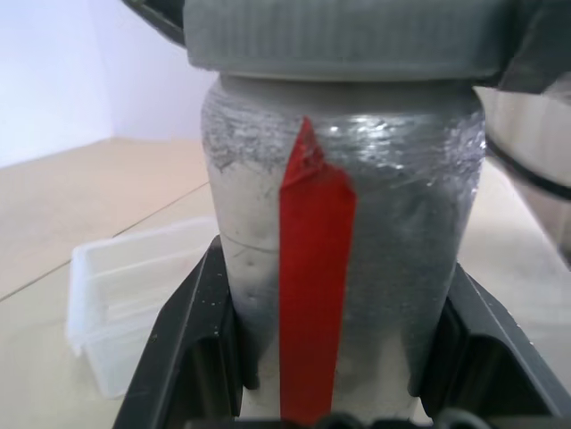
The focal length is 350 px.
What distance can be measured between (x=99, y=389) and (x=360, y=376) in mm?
166

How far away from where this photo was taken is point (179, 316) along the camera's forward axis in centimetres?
6.3

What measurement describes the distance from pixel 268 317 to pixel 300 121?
0.033 m

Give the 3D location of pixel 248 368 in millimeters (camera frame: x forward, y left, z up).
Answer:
(70, 7, -31)

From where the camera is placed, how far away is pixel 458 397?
0.064 m

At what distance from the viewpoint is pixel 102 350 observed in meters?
0.166

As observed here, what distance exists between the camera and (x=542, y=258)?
29.2cm

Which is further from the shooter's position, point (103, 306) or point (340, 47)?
point (103, 306)

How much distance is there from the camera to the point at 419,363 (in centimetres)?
6.6

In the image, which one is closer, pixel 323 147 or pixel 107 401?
pixel 323 147

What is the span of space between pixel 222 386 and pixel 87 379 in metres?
0.162

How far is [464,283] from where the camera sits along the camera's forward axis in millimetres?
69

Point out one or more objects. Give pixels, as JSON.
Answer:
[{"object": "box", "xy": [135, 296]}, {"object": "jar", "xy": [339, 269]}]

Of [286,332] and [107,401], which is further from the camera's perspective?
[107,401]

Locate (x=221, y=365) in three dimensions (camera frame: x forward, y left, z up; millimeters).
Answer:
(61, 11, -26)

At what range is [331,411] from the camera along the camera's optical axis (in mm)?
68

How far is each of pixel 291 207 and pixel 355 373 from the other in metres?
0.032

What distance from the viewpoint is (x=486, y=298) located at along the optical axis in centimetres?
6.6
